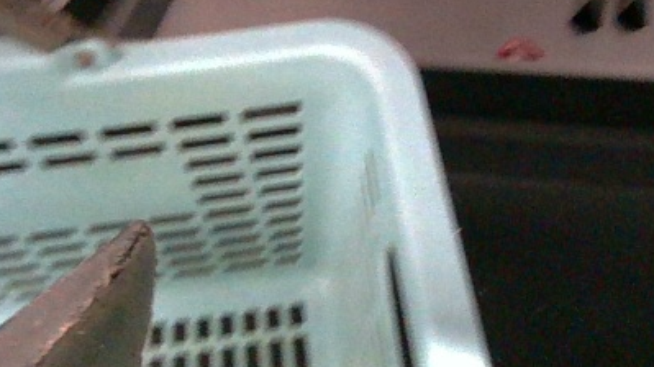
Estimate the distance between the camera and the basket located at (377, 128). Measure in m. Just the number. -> 0.253
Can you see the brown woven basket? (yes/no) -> no
